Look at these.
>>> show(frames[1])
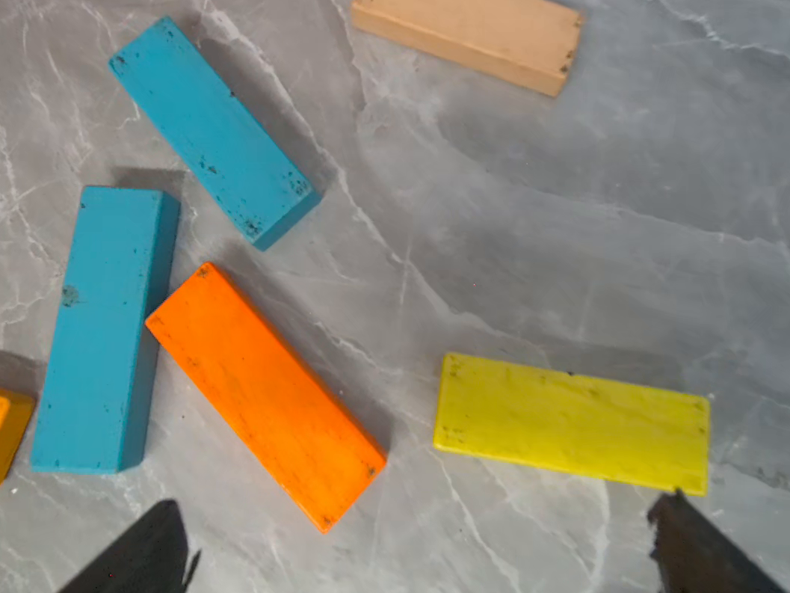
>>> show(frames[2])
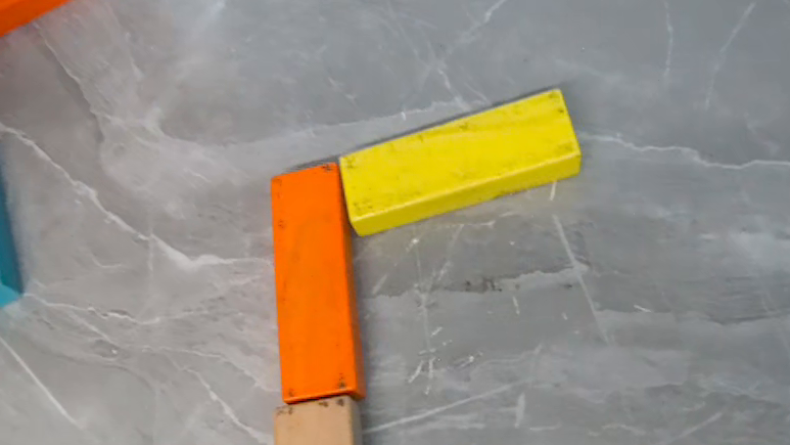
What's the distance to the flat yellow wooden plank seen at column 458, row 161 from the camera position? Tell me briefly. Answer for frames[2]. About 26.6cm from the camera.
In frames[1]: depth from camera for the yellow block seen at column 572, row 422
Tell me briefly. About 16.6cm.
